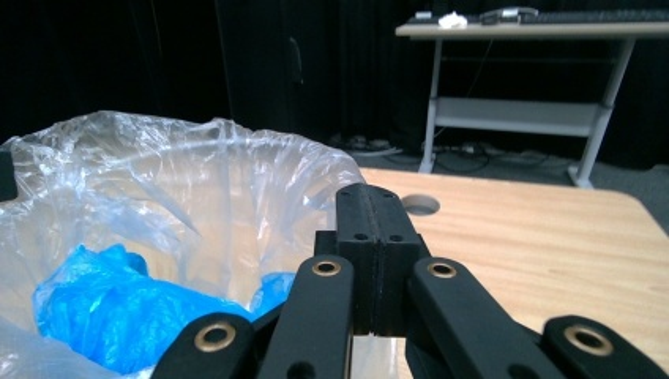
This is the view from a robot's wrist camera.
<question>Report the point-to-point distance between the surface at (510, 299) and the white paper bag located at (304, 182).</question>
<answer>I can't answer that: there isn't a white paper bag in the photo.</answer>
<question>What is the distance between the surface at (122, 223) and the bag located at (198, 182), measured point to point?</question>
<answer>Somewhere around 4.5 centimetres.</answer>
